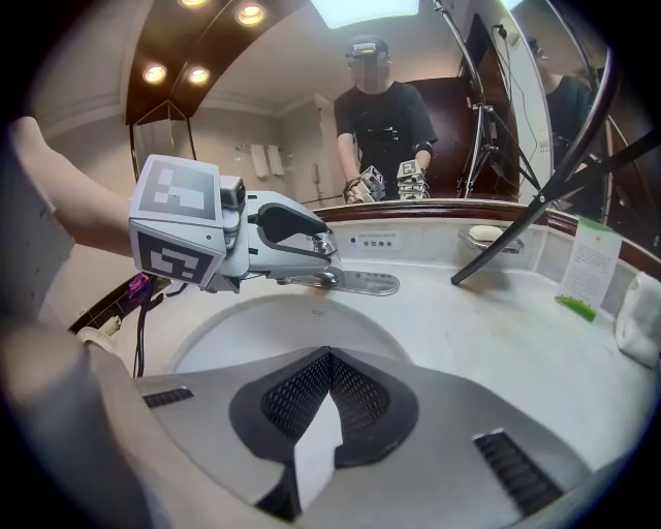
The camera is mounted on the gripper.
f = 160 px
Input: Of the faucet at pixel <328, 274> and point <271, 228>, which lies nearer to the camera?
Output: point <271, 228>
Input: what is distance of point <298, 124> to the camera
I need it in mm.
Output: 1460 millimeters
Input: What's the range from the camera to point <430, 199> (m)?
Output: 0.248 meters
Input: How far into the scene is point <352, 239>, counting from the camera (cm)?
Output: 36.0 centimeters
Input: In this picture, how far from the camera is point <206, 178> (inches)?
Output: 3.7 inches
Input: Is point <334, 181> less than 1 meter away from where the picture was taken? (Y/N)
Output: N
